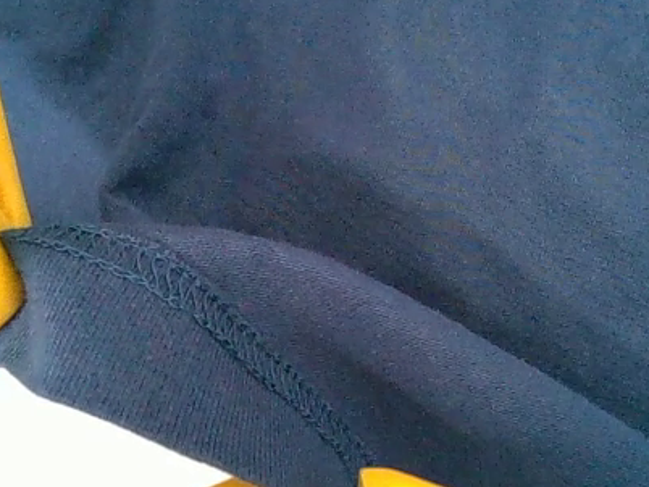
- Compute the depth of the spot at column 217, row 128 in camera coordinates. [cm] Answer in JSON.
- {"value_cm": 15.5}
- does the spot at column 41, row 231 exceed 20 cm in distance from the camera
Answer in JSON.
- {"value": false}
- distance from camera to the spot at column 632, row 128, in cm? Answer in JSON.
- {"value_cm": 14.3}
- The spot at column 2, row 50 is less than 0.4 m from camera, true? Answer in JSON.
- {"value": true}
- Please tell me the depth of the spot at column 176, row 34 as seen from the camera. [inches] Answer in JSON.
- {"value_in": 6.3}
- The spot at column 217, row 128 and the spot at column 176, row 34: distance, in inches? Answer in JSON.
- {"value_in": 1.1}
